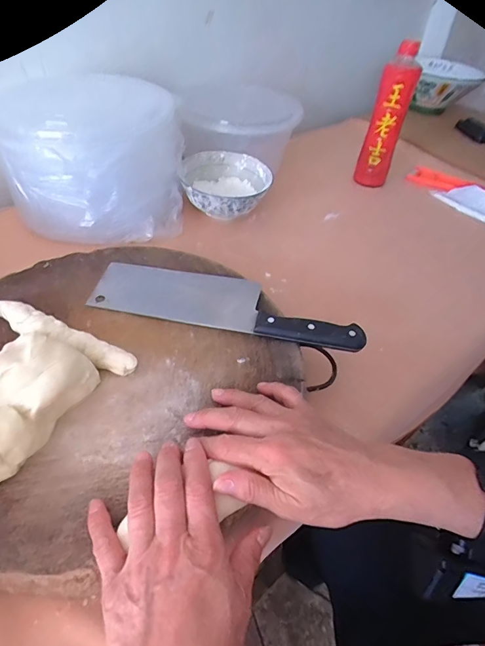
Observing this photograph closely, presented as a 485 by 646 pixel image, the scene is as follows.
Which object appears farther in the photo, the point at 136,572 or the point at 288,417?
the point at 288,417

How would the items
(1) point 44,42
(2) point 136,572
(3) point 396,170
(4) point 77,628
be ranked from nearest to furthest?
(2) point 136,572 < (4) point 77,628 < (1) point 44,42 < (3) point 396,170

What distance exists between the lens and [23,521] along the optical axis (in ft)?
0.901

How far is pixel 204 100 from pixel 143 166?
0.335 metres

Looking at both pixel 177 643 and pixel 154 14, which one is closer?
pixel 177 643

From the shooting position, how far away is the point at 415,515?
26.5 cm

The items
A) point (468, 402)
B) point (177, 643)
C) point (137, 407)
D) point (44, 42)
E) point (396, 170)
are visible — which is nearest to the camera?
point (177, 643)

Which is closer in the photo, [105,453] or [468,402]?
[105,453]

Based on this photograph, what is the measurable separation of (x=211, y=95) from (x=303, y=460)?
743mm

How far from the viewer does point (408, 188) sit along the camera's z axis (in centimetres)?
78.3

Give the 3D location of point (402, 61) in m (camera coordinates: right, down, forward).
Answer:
(0.254, -0.415, 0.628)

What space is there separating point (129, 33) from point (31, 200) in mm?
407

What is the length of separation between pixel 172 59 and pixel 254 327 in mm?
613

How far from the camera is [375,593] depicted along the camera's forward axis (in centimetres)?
42.9

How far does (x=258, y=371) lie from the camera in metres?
0.380

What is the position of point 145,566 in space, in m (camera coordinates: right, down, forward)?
(-0.057, 0.142, 0.231)

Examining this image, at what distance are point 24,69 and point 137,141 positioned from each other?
0.789 ft

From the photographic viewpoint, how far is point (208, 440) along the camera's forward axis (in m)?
0.298

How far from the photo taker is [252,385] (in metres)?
0.369

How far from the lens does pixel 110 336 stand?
1.290ft

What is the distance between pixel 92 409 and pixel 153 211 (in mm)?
326

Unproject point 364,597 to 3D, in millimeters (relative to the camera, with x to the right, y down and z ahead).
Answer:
(134, 300, 433)

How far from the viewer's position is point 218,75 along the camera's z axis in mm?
757
